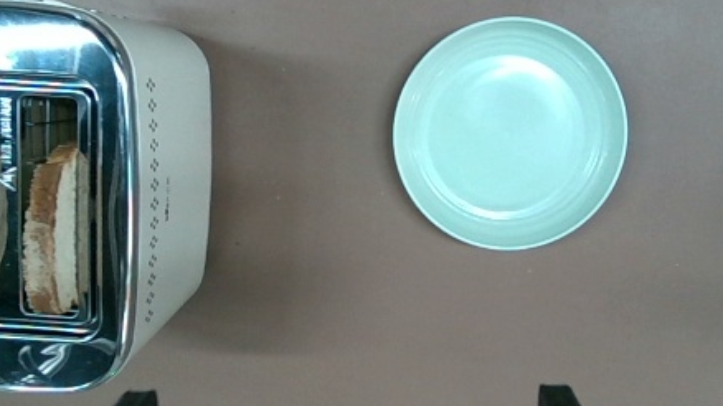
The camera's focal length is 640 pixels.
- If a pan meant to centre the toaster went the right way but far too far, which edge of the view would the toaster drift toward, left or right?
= right
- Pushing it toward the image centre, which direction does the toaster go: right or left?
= right
